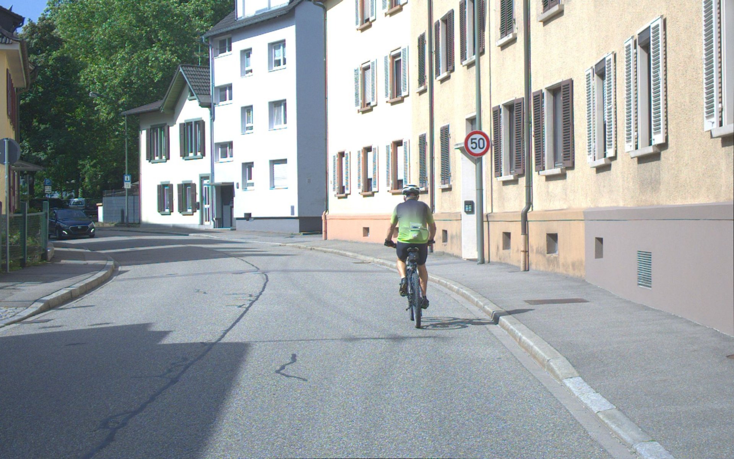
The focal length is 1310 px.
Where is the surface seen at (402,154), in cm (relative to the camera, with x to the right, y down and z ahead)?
(121, -224, 4188)

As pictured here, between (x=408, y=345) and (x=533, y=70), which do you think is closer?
(x=408, y=345)

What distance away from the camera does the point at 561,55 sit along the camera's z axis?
948 inches

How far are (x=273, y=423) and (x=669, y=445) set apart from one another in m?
2.76

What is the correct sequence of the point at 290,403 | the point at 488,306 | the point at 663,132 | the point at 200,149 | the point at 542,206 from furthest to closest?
the point at 200,149 → the point at 542,206 → the point at 488,306 → the point at 663,132 → the point at 290,403

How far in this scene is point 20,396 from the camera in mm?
11159

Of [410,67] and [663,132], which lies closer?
[663,132]

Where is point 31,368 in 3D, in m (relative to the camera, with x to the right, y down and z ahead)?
(-3.37, 1.45, 13.29)

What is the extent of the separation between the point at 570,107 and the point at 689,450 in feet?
55.3

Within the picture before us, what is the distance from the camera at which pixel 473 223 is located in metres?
31.8

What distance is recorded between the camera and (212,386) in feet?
36.4

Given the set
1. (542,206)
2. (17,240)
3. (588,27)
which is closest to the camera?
(588,27)

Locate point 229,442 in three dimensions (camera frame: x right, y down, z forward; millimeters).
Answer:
(-875, 1399, 8465)

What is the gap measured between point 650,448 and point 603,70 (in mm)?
13560

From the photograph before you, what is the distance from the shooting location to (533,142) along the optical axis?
2605 centimetres

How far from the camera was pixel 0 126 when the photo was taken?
35.8 metres

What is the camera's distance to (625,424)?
9.11 metres

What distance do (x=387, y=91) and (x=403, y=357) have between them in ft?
100

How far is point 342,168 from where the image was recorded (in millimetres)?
49758

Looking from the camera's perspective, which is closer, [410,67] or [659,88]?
[659,88]

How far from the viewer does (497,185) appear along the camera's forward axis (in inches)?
1154

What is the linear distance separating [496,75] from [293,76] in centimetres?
3354

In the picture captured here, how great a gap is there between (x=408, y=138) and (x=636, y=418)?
3235cm
